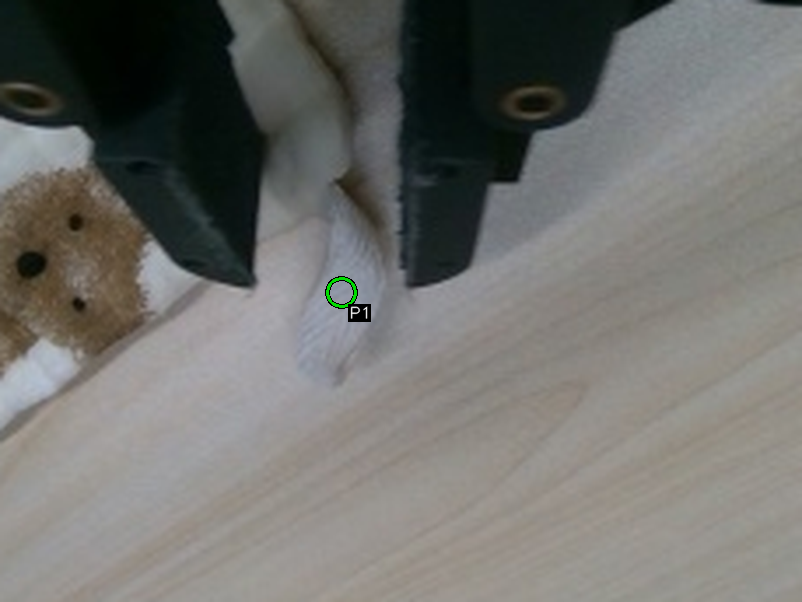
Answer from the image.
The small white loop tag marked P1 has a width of 11 mm.
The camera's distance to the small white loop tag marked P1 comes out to 121 mm.
